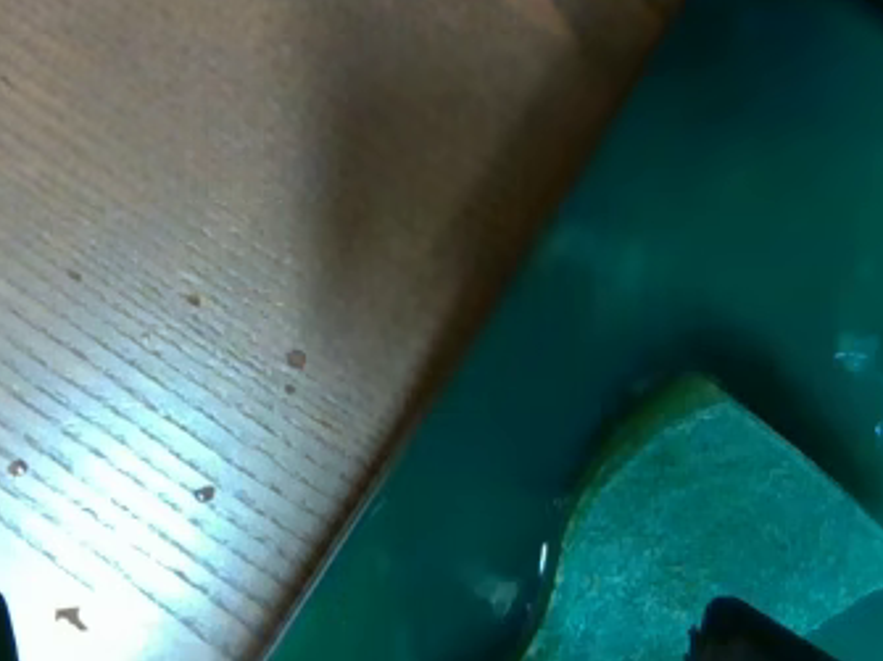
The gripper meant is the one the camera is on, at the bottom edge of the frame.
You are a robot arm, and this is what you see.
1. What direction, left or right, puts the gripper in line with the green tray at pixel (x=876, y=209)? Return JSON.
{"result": "right"}
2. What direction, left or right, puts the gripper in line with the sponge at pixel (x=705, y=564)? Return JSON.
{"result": "right"}
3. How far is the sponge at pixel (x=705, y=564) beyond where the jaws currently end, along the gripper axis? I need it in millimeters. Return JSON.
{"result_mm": 83}
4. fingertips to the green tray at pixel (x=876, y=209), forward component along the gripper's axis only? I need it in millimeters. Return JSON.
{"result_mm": 138}
